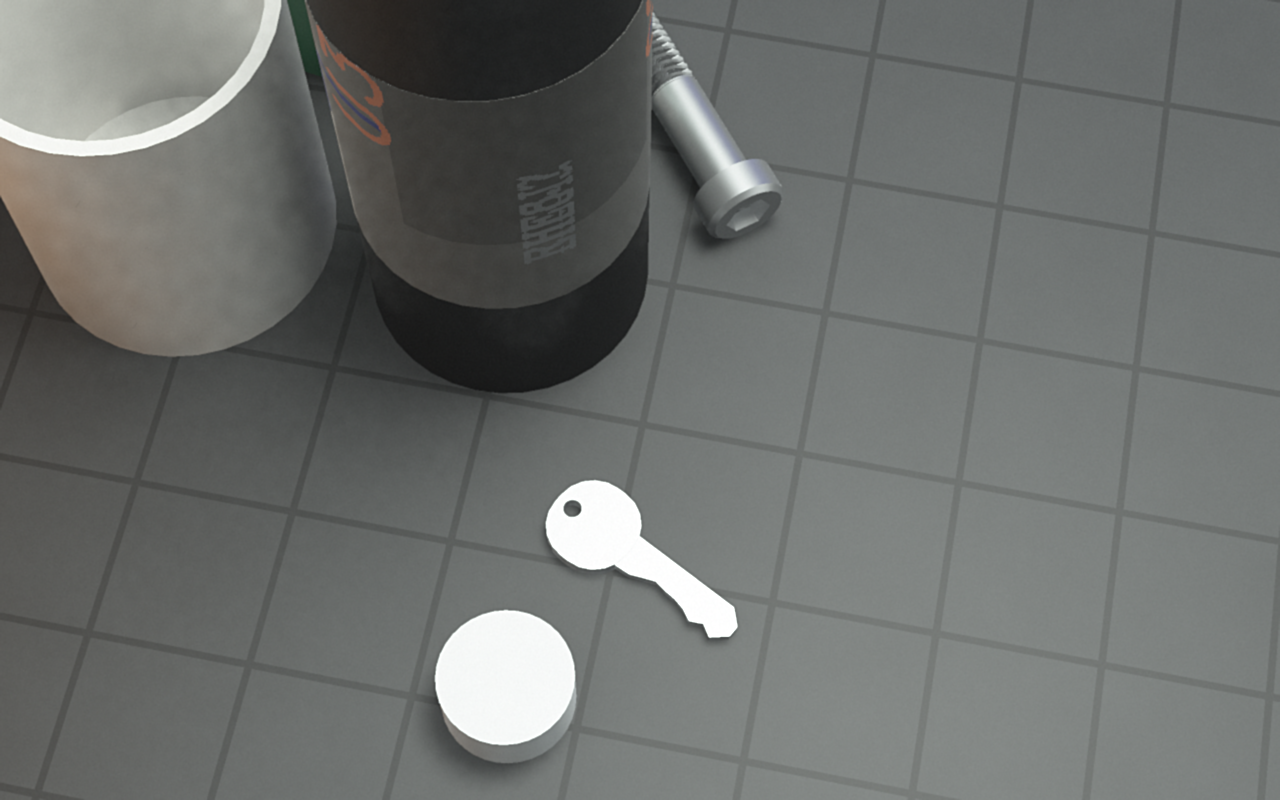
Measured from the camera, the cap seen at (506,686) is 42.1 cm away.
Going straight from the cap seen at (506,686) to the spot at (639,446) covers 6.4 cm.
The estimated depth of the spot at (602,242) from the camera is 41.9 cm.
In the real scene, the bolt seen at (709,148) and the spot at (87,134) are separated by 13.8 cm, point to point.
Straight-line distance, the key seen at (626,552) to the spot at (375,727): 6.1 cm.
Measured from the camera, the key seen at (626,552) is 44.4 cm away.
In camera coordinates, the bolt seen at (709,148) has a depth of 47.0 cm.
